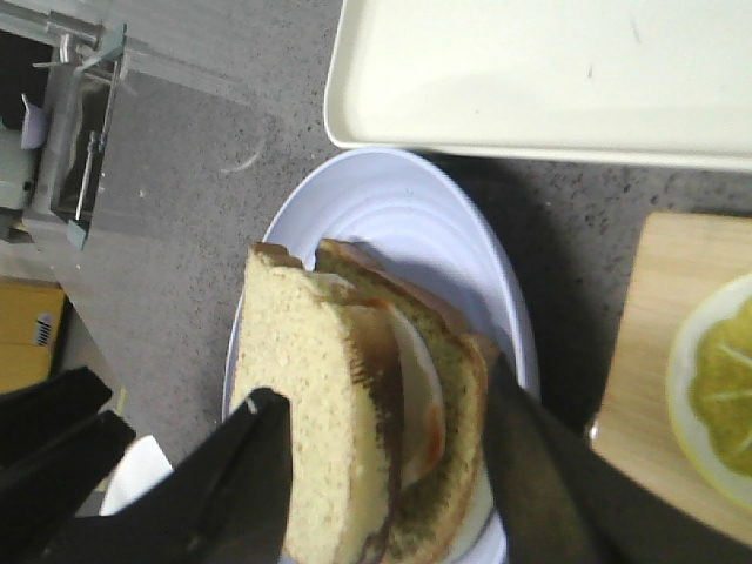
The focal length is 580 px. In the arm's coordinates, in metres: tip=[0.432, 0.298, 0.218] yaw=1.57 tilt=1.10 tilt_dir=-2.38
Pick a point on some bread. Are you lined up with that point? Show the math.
Bread: at (317, 343)
Going straight down, the gripper lands at: (629, 435)
Gap right in the image ≈ -0.076 m
Gap up in the image ≈ 0.033 m
Image right, in the arm's axes = (cos(yaw), sin(yaw)) = (cos(1.57), sin(1.57)) = (0.001, 1.000)
Image up, in the arm's axes = (-sin(yaw), cos(yaw)) = (-1.000, 0.001)
Move = gap right * image right + gap up * image up = -0.076 * (0.001, 1.000) + 0.033 * (-1.000, 0.001) = (-0.033, -0.076) m
Target = tip + move = (0.432, 0.298) + (-0.033, -0.076) = (0.399, 0.222) m
Distance to move = sqrt((-0.033)^2 + (-0.076)^2) = 0.083 m
Lined up (within 0.02 m)? 0.083 >= 0.02, so no
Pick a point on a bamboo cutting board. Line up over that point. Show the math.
Bamboo cutting board: at (690, 253)
Going straight down, the gripper lands at: (629, 435)
Gap right in the image ≈ 0.028 m
Gap up in the image ≈ 0.044 m
Image right, in the arm's axes = (cos(yaw), sin(yaw)) = (cos(1.57), sin(1.57)) = (0.001, 1.000)
Image up, in the arm's axes = (-sin(yaw), cos(yaw)) = (-1.000, 0.001)
Move = gap right * image right + gap up * image up = 0.028 * (0.001, 1.000) + 0.044 * (-1.000, 0.001) = (-0.044, 0.028) m
Target = tip + move = (0.432, 0.298) + (-0.044, 0.028) = (0.388, 0.326) m
Distance to move = sqrt((-0.044)^2 + 0.028^2) = 0.052 m
Lined up to begin with (within 0.02 m)? 0.052 >= 0.02, so no
